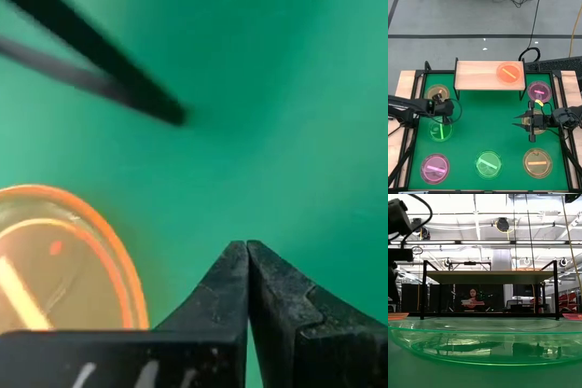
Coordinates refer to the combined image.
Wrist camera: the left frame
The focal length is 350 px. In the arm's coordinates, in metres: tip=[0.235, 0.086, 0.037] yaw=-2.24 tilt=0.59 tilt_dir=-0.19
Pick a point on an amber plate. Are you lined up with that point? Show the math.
Amber plate: pixel (29, 286)
Spot straight below the gripper: (272, 256)
Error right in the image ≈ -0.142 m
Error up in the image ≈ -0.017 m
Image right, in the arm's axes = (cos(yaw), sin(yaw)) = (cos(-2.24), sin(-2.24)) = (-0.620, -0.784)
Image up, in the arm's axes = (-sin(yaw), cos(yaw)) = (0.784, -0.620)
Move = error right × image right + error up × image up = -0.142 × (-0.620, -0.784) + (-0.017) × (0.784, -0.620) = (0.075, 0.122) m
Target = tip + move = (0.235, 0.086) + (0.075, 0.122) = (0.310, 0.208) m
Length of the move = √(0.075² + 0.122²) = 0.143 m
Lined up (within 0.02 m)? 0.143 ≥ 0.02, so no
